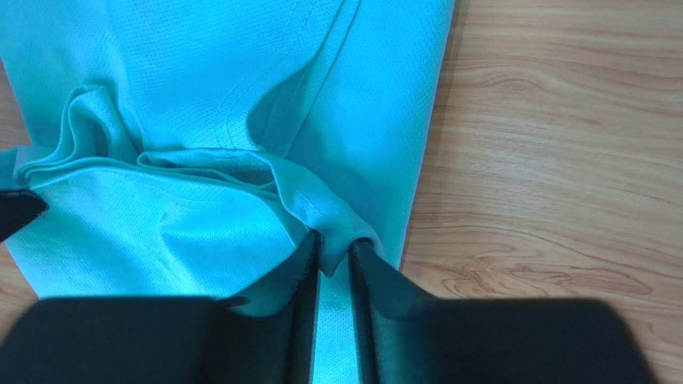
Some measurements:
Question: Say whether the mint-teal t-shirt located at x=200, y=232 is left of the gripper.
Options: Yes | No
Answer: Yes

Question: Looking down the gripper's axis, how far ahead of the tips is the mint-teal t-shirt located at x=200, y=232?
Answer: 0.9 cm

